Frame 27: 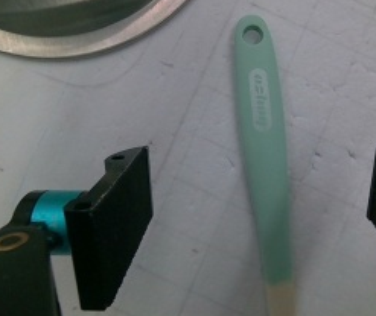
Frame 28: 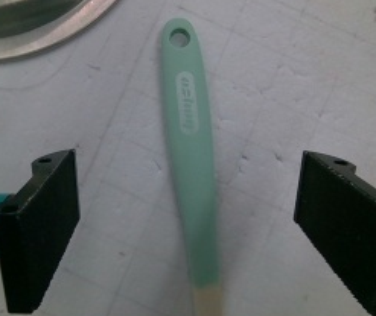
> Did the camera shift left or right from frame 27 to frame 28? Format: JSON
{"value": "right"}
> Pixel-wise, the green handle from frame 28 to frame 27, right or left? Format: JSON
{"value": "right"}
